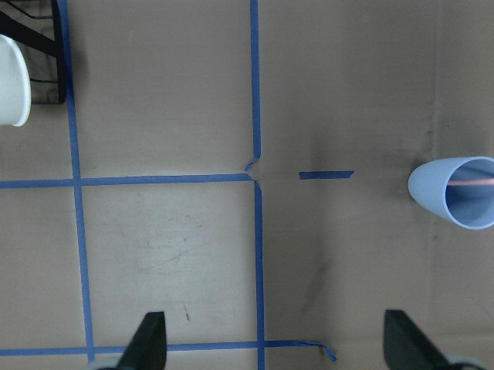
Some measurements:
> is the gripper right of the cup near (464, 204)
nope
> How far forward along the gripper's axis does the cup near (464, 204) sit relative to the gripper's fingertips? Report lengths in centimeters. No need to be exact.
The cup near (464, 204) is 28 centimeters ahead.
